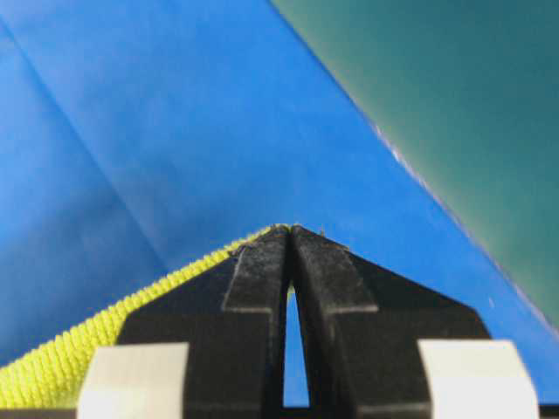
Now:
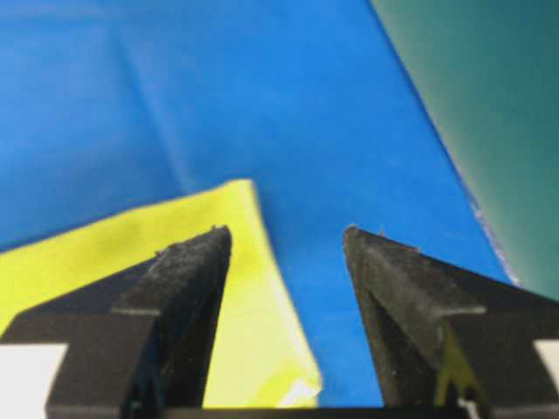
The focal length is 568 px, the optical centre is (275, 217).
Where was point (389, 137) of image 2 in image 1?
[279, 91]
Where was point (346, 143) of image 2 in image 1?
[240, 106]
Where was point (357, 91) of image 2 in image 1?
[241, 58]
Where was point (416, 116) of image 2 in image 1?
[300, 66]
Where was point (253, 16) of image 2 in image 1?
[134, 17]
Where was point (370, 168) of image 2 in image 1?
[266, 123]
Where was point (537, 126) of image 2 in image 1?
[413, 45]
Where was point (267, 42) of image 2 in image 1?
[151, 36]
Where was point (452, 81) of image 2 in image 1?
[328, 26]
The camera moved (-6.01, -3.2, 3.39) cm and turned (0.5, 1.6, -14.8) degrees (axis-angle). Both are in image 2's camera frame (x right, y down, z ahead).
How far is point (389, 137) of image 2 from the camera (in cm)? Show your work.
Match in image 1: (279, 91)
Lens distortion: small
Corrected for the turn = (279, 91) rotated by (-0.5, -1.6, 14.8) degrees = (295, 99)
Shift in x = 295 - 389 = -94 px
Pixels from centre = 295 - 275 = 20 px
Depth = (focal length × move right - pixels from centre × move ahead) / shift = (568 × (-6.01) - 20 × 3.39) / (-94) = (-3413.68 - 67.8) / (-94) = -3481.48 / (-94) = 37.0 cm
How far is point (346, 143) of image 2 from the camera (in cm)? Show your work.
Match in image 1: (240, 106)
Lens distortion: small
Corrected for the turn = (240, 106) rotated by (-0.5, -1.6, 14.8) degrees = (253, 104)
Shift in x = 253 - 346 = -93 px
Pixels from centre = 253 - 275 = -22 px
Depth = (focal length × move right - pixels from centre × move ahead) / shift = (568 × (-6.01) - (-22) × 3.39) / (-93) = (-3413.68 - (-74.58)) / (-93) = -3339.1 / (-93) = 35.9 cm
